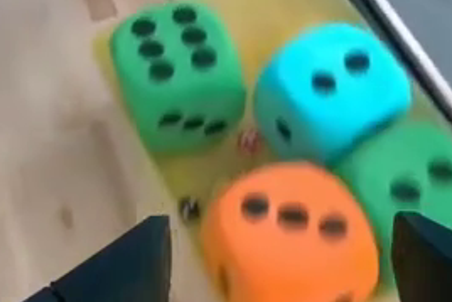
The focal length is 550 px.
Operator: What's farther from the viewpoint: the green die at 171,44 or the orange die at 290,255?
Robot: The green die is the more distant one.
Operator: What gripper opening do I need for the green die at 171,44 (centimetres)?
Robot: Approximately 7.5 centimetres.
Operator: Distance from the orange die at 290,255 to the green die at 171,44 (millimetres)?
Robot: 161 millimetres or so.
